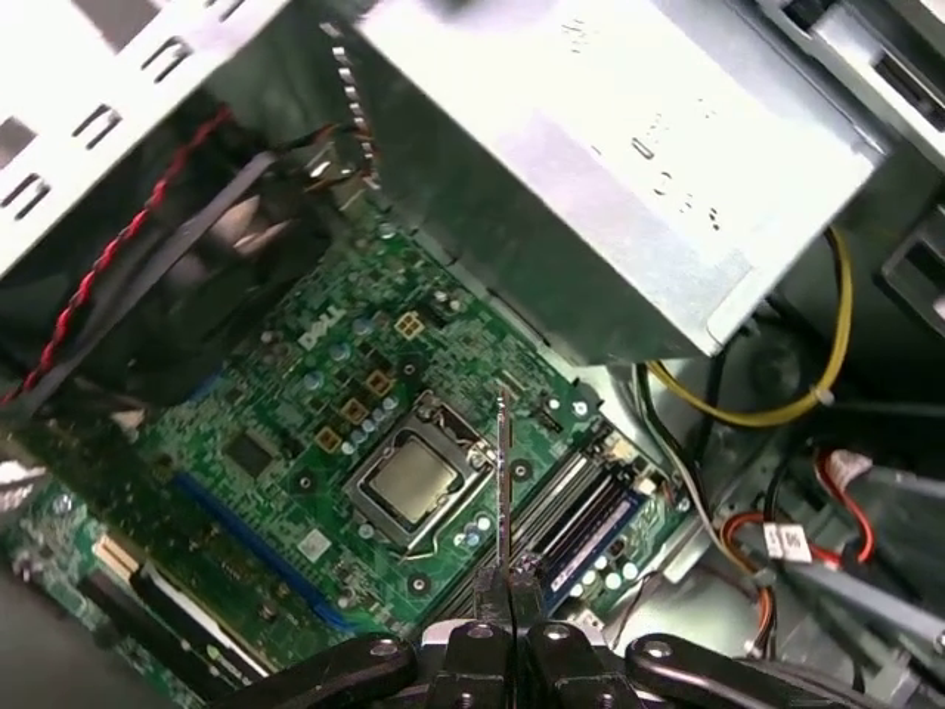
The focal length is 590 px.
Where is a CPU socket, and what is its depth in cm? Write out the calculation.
Location: (431, 464)
Endpoints: (375, 526), (467, 424)
Size in pixels = sqrt((467 - 375)^2 + (526 - 424)^2) = 137 px
True size: about 6.6 cm
Depth = focal length * true size / size in pixels = 590 * 6.6 / 137 = 28.4 cm
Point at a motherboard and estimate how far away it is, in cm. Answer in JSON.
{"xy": [313, 501], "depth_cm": 28.7}
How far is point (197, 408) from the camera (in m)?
0.285
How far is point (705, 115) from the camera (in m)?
0.158
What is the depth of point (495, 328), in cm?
29.7
